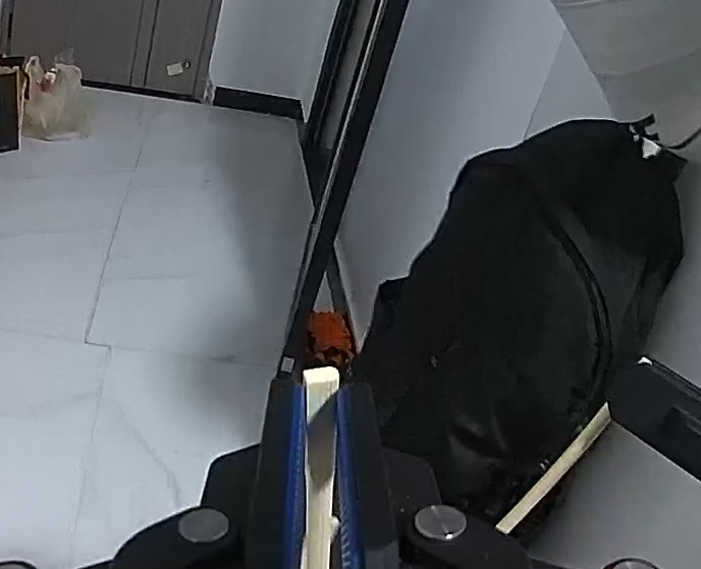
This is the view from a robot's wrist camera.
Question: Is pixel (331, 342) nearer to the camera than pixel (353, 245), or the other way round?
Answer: pixel (331, 342)

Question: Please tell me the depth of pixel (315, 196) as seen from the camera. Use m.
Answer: 1.9 metres

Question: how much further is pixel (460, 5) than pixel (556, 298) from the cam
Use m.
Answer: 0.6 metres

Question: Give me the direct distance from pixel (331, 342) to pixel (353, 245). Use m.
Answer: 0.3 metres

